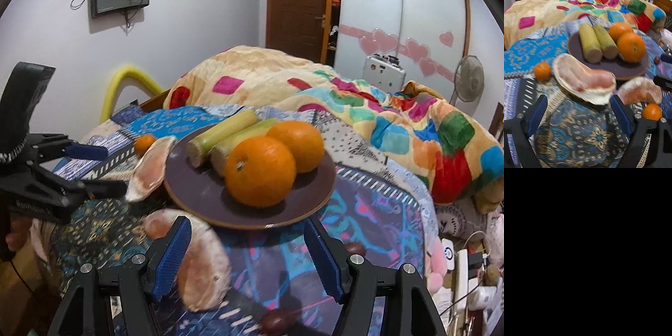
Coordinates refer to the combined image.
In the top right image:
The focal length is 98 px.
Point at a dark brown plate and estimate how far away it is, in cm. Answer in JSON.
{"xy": [629, 69], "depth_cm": 17.5}
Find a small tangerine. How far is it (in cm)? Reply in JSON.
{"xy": [542, 71], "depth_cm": 15.6}
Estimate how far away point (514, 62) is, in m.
0.197
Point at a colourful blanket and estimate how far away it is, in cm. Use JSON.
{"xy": [562, 9], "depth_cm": 47.7}
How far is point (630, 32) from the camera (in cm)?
16.6
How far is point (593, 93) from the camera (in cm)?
13.1
